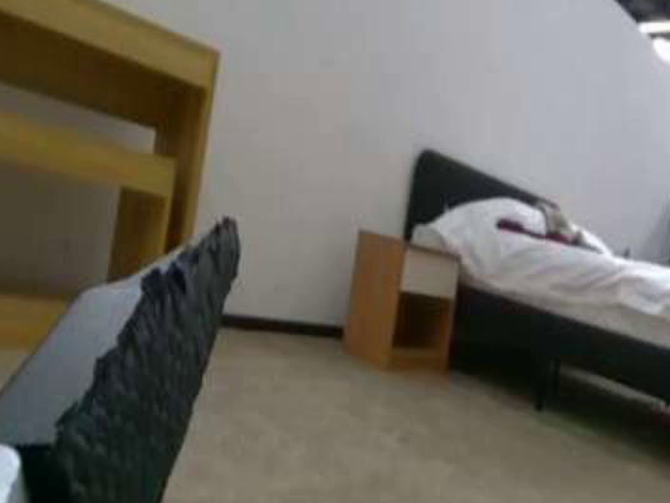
Which object lies further away from the lens, point (454, 69) or point (111, 165)? point (454, 69)
Can you tell how far point (565, 238) is from the camera? around 3.10 meters
What's the range from the camera to point (260, 216)? around 2.87 meters
Estimate the distance that separates point (253, 15) and point (111, 165). around 0.97 meters
